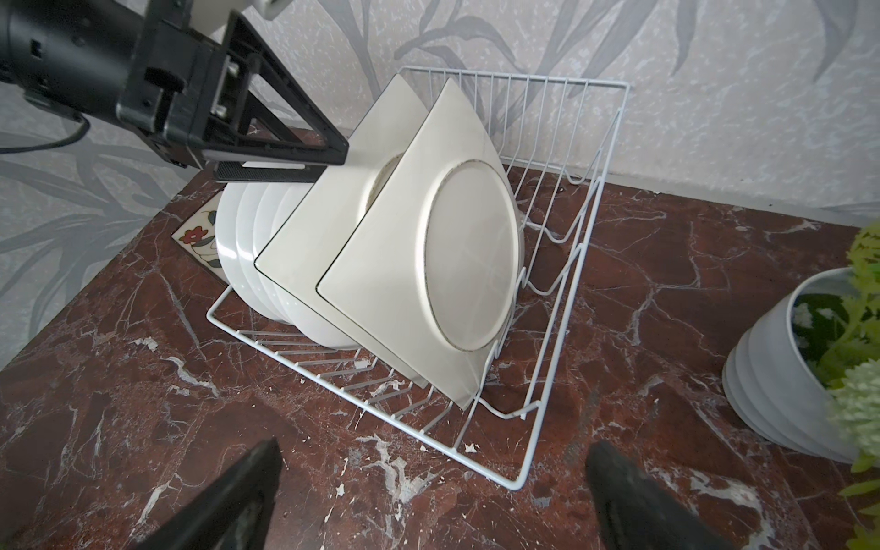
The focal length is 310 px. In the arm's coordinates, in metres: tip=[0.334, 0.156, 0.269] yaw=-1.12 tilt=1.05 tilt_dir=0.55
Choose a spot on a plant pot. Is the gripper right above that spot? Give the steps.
Plant pot: pixel (777, 396)
Where the gripper would land: (472, 480)
Offset right in the image ~ 0.243 m
Offset up in the image ~ 0.047 m
Image right, in the arm's axes = (cos(yaw), sin(yaw)) = (cos(-1.12), sin(-1.12)) = (0.436, -0.900)
Image up, in the arm's axes = (-sin(yaw), cos(yaw)) = (0.900, 0.436)
Move = offset right * image right + offset up * image up = 0.243 * (0.436, -0.900) + 0.047 * (0.900, 0.436) = (0.148, -0.198) m
Target = tip + move = (0.334, 0.156) + (0.148, -0.198) = (0.482, -0.042) m
Length of the move = sqrt(0.148**2 + (-0.198)**2) = 0.247 m
Lined up (within 0.02 m)? 0.247 >= 0.02, so no
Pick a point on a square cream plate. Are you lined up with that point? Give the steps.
Square cream plate: pixel (420, 277)
Where the gripper would land: (472, 480)
Offset right in the image ~ -0.018 m
Offset up in the image ~ 0.112 m
Image right, in the arm's axes = (cos(yaw), sin(yaw)) = (cos(-1.12), sin(-1.12)) = (0.436, -0.900)
Image up, in the arm's axes = (-sin(yaw), cos(yaw)) = (0.900, 0.436)
Move = offset right * image right + offset up * image up = -0.018 * (0.436, -0.900) + 0.112 * (0.900, 0.436) = (0.093, 0.065) m
Target = tip + move = (0.334, 0.156) + (0.093, 0.065) = (0.427, 0.221) m
Length of the move = sqrt(0.093**2 + 0.065**2) = 0.113 m
Lined up (within 0.02 m)? 0.113 >= 0.02, so no
